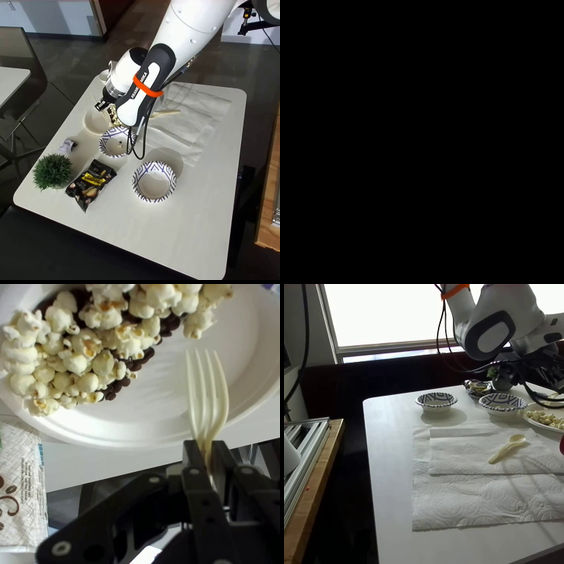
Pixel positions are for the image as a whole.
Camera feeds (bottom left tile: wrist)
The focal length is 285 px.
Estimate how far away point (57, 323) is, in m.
0.15
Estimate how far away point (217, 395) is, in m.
0.18
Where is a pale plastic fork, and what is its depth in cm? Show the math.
Position in the image: (208, 401)
Endpoints: (188, 413), (228, 410)
Span in pixels = sqrt((228 - 188)^2 + (413 - 410)^2) = 40 px
Physical span ≈ 2.4 cm
Distance from the camera = focal length * physical span / span in pixels = 285 * 2.4 / 40 = 17.1 cm
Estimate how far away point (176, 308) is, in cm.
15.6
